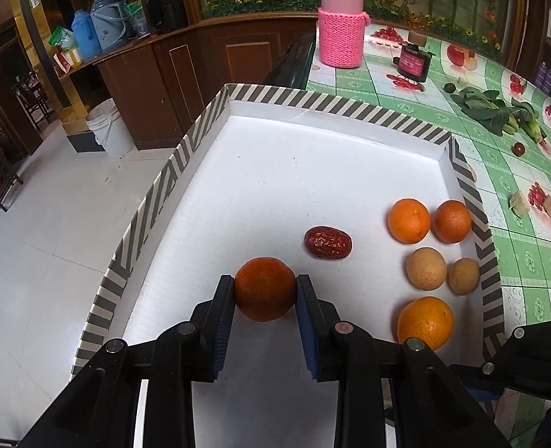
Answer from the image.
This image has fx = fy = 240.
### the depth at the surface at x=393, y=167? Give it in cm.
19.2

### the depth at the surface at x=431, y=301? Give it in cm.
10.7

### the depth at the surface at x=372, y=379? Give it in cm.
5.5

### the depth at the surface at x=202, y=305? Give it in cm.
9.5

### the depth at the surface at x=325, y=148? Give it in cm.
20.1

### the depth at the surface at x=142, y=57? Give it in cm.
87.4

